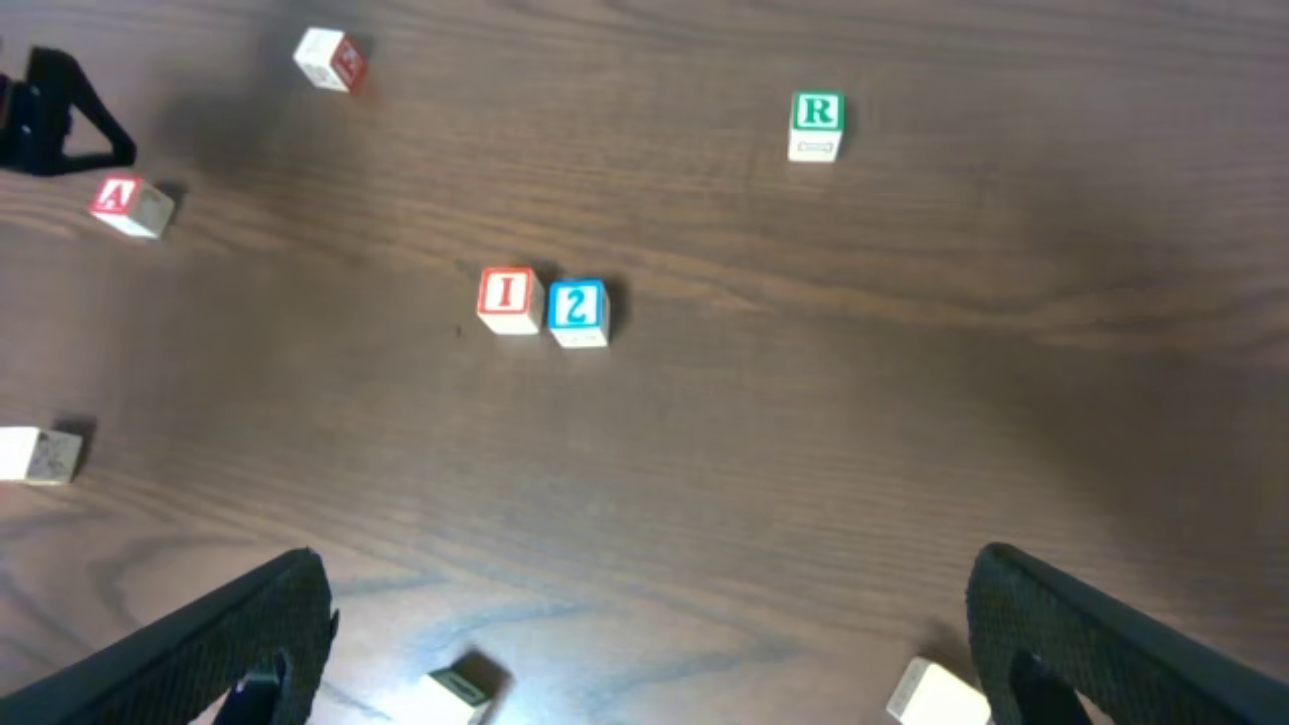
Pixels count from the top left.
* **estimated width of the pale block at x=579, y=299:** 3.3 centimeters
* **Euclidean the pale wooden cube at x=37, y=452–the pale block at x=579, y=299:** 33.8 centimeters
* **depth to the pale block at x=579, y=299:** 37.1 centimeters
